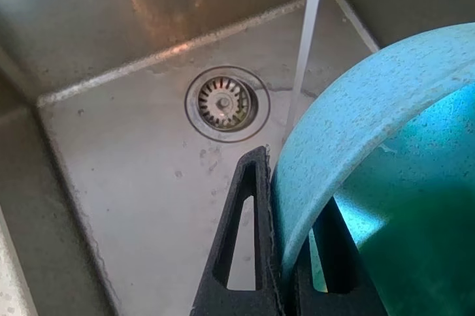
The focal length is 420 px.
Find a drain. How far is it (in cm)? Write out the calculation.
Location: (227, 100)
Opposite edges: (185, 104), (268, 104)
Apparent span = 268 − 185 = 83 px
Actual span ≈ 12.0 cm
Depth = focal length × actual span / apparent span = 420 × 12.0 / 83 = 60.7 cm
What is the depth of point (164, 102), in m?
0.603
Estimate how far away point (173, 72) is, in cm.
62.0
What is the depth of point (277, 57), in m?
0.641
